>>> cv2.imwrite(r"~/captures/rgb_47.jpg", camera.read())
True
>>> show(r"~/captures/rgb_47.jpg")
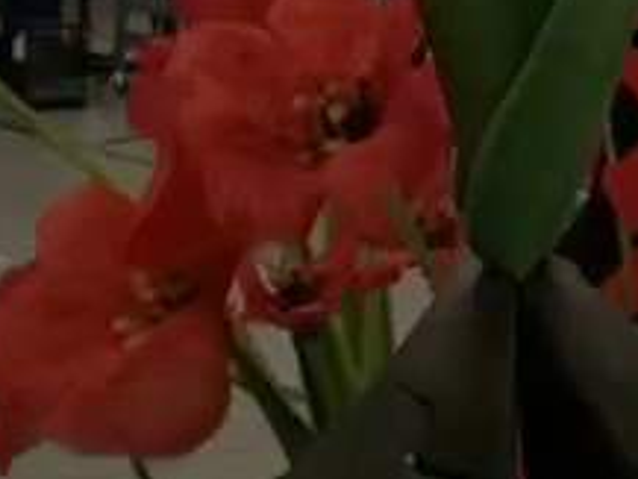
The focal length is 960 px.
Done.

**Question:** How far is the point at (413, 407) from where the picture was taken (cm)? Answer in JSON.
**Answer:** {"result_cm": 7}

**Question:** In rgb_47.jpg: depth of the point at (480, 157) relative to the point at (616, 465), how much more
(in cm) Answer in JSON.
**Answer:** {"result_cm": 4}

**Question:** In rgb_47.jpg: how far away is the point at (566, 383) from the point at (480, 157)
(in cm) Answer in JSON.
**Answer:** {"result_cm": 3}

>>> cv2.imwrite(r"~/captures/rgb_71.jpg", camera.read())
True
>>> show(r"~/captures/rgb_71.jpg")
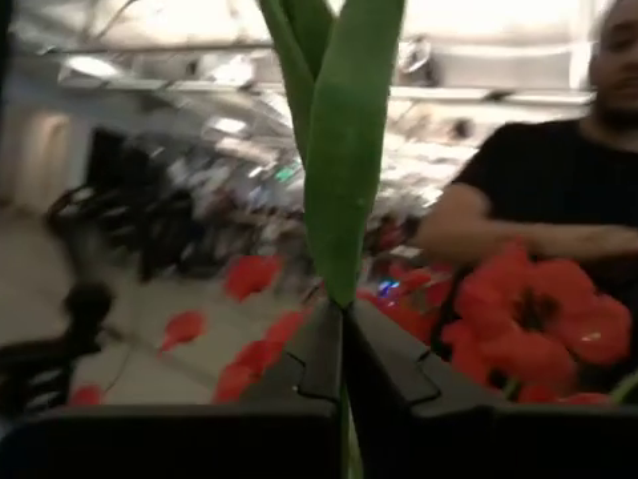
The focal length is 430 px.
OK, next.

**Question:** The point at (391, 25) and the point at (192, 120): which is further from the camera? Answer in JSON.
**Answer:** {"result": "point at (192, 120)"}

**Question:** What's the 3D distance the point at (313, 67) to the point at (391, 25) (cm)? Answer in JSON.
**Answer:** {"result_cm": 2}

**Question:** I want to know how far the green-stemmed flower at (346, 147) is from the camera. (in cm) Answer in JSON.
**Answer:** {"result_cm": 10}

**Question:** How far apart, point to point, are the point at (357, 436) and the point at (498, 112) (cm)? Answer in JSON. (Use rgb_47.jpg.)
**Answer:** {"result_cm": 5}

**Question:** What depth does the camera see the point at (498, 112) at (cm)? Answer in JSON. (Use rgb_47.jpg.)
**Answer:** {"result_cm": 10}

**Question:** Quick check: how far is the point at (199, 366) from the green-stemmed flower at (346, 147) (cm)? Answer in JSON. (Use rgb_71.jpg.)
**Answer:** {"result_cm": 306}

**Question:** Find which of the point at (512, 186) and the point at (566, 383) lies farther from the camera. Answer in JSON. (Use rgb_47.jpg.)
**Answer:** {"result": "point at (512, 186)"}

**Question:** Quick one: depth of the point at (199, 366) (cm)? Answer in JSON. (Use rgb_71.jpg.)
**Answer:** {"result_cm": 291}

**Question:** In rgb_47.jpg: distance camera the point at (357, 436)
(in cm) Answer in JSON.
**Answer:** {"result_cm": 7}

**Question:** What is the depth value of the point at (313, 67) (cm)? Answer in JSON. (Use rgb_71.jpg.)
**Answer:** {"result_cm": 11}

